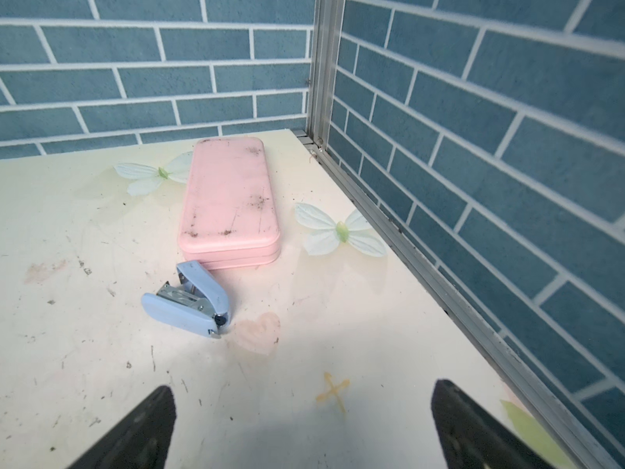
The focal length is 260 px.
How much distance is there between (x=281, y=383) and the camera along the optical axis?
6.91 inches

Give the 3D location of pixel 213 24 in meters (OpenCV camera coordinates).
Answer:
(-0.137, -0.270, 0.369)

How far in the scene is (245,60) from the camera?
1.351 feet

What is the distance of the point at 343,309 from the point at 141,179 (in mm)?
292

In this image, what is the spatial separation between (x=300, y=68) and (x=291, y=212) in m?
0.278

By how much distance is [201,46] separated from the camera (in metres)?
0.377

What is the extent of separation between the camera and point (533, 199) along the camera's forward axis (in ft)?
0.738

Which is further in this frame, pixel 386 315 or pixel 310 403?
pixel 386 315

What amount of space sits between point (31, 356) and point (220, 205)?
0.169 metres

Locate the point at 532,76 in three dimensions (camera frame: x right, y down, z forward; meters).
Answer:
(0.163, -0.110, 0.211)

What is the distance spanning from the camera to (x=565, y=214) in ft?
0.683

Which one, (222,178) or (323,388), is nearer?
(323,388)

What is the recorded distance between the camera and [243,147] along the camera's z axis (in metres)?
0.340

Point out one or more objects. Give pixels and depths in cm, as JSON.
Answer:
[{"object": "blue stapler", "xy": [186, 302], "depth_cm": 18.3}, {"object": "pink case", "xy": [229, 198], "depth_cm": 26.2}]

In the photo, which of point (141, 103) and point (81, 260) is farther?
point (141, 103)

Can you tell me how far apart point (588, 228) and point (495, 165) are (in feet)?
0.262

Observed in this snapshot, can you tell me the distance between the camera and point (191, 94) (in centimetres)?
40.6

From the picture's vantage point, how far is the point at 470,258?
28.7 centimetres
